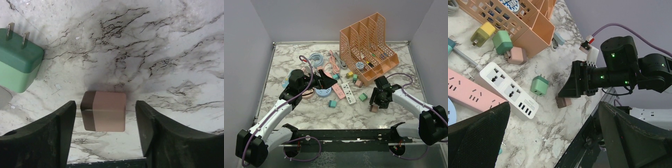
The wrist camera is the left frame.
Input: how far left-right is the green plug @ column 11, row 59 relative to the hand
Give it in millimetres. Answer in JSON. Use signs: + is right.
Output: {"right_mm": -76}
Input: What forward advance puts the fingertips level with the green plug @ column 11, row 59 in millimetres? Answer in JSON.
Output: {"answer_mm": 13}
